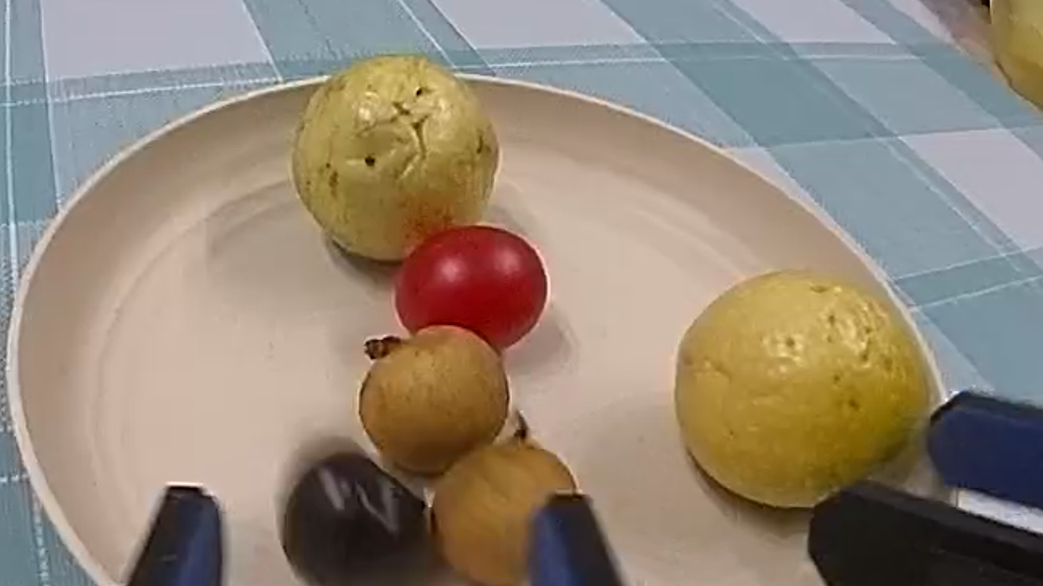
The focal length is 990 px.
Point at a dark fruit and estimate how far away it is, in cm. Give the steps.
Position in the image: (351, 520)
Edge pixels: (278, 528), (427, 513)
Span in pixels = sqrt((427 - 278)^2 + (528 - 513)^2) = 150 px
True span: about 3.0 cm
Distance from the camera = focal length * true span / span in pixels = 990 * 3.0 / 150 = 19.8 cm
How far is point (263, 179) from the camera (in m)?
0.295
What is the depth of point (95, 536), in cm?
18.1
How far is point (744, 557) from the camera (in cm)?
21.1
